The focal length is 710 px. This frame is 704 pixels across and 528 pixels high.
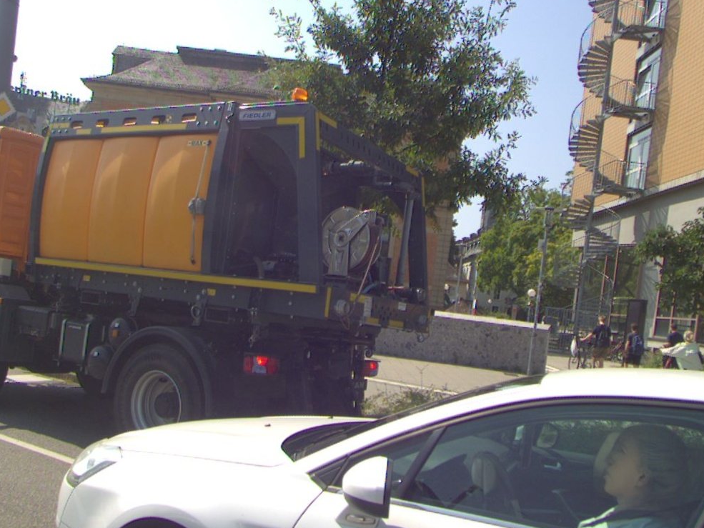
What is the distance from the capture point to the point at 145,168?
21.1 feet

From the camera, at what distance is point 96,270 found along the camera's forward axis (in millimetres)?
6501

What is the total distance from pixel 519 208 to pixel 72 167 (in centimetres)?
462

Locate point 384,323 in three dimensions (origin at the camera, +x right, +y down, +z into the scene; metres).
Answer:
(0.27, 0.50, 6.17)

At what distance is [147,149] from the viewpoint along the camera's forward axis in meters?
6.42

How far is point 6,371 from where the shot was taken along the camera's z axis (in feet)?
24.1

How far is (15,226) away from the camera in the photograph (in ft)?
25.5

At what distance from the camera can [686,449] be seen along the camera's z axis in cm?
212

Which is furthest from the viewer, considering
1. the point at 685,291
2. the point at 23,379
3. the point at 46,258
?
the point at 685,291

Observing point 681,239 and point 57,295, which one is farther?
point 681,239

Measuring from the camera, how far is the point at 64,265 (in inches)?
265

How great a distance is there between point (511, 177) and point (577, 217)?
1068 inches

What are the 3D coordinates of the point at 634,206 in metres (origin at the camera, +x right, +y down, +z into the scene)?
(13.74, -2.62, 35.71)

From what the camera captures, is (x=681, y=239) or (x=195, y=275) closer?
(x=195, y=275)

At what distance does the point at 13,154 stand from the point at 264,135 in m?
3.57

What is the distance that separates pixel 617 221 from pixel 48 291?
34076 millimetres

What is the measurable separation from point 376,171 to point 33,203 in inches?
156

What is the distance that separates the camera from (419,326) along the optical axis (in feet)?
22.4

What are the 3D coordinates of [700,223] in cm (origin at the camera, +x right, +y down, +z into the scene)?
(1169, -127, 2468)

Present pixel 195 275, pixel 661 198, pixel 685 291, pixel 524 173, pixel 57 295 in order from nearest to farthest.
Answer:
pixel 195 275 < pixel 524 173 < pixel 57 295 < pixel 685 291 < pixel 661 198

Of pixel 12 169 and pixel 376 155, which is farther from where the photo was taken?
pixel 12 169

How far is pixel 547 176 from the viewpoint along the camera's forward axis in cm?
759

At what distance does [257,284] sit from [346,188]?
252 centimetres
